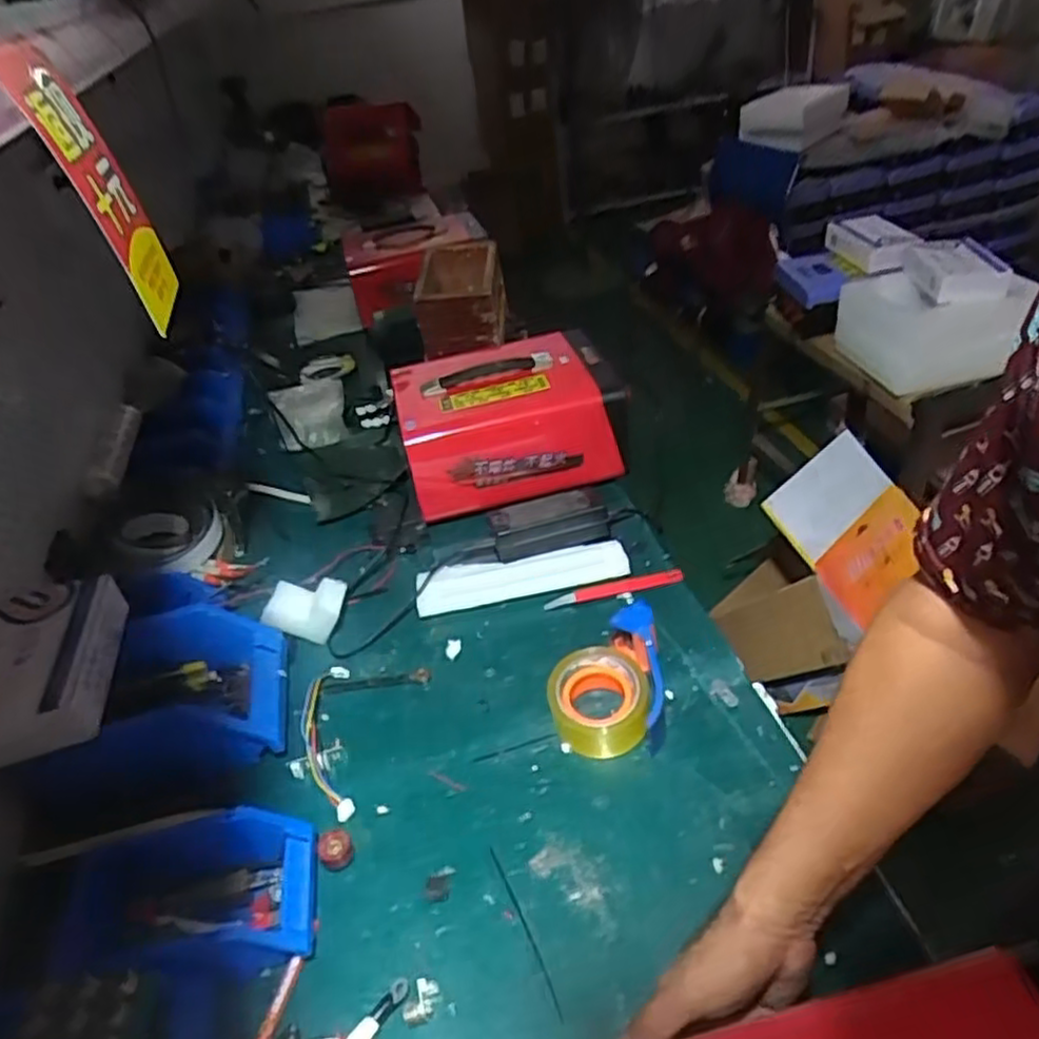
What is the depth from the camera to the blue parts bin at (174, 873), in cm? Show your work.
Opposite edges: (71, 893), (315, 893)
True size across the view ≈ 20.6 cm
Size in the image = 315 - 71 = 244 px
Focal length ≈ 740 px
Distance from the camera = focal length · true size / size in the image = 740 · 20.6 / 244 = 62.5 cm
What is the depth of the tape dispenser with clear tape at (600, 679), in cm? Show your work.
Opposite edges: (624, 605), (624, 755)
True size across the view ≈ 15.4 cm
Size in the image = 755 - 605 = 150 px
Distance from the camera = focal length · true size / size in the image = 740 · 15.4 / 150 = 76.0 cm
